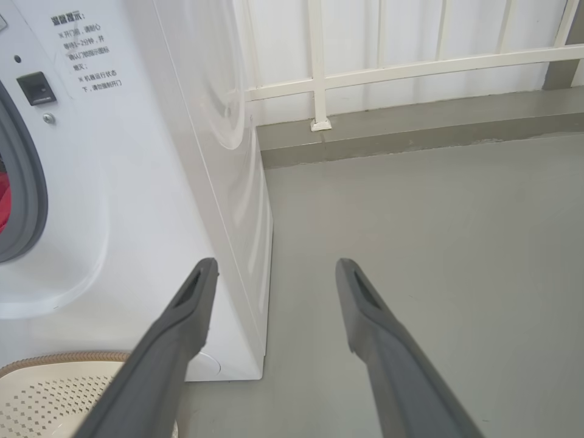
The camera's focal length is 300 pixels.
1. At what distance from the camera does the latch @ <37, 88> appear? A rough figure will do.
roughly 0.22m
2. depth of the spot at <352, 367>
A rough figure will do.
roughly 0.49m
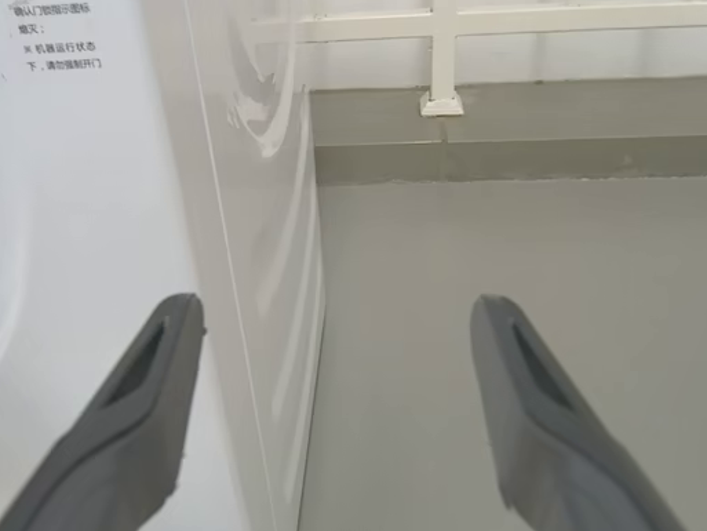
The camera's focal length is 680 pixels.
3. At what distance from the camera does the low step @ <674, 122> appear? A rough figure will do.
roughly 1.15m
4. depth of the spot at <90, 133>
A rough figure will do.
roughly 0.27m
